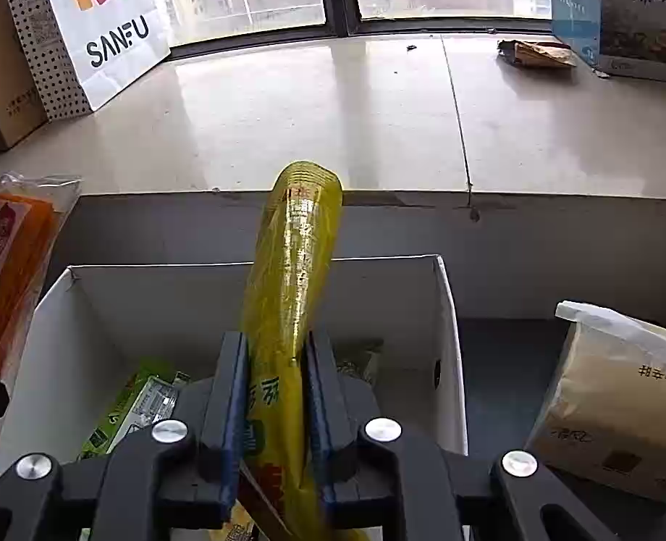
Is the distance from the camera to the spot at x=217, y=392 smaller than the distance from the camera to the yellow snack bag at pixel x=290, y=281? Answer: Yep.
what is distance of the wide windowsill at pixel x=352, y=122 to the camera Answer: 42.8 centimetres.
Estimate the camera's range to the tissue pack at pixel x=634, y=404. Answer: 21.4 centimetres.
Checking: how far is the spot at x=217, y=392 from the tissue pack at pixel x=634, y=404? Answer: 24.8 centimetres.
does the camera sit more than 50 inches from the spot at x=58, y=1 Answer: Nope.
